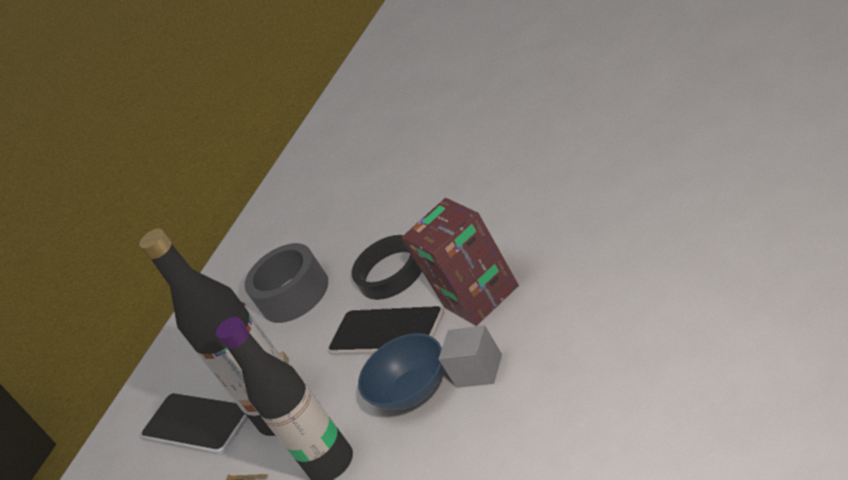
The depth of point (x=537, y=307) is 1.6 meters.
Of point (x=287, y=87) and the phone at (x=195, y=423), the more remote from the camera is point (x=287, y=87).
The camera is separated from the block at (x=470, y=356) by 1.5 meters.
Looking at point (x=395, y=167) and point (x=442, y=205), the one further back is point (x=395, y=167).
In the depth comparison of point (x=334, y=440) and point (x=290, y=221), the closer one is point (x=334, y=440).
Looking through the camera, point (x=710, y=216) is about 1.6 meters away.
